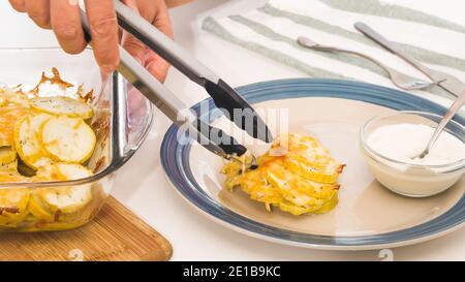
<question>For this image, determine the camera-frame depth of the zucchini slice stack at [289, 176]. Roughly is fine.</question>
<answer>About 93 centimetres</answer>
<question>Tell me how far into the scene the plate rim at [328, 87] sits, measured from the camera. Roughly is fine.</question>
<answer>About 109 centimetres</answer>
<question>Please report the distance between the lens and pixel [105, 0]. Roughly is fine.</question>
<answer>About 91 centimetres</answer>
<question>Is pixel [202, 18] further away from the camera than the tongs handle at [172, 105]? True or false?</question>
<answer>True</answer>
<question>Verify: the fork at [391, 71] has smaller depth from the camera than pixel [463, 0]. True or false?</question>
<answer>True</answer>
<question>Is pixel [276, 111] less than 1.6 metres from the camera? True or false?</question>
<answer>True</answer>
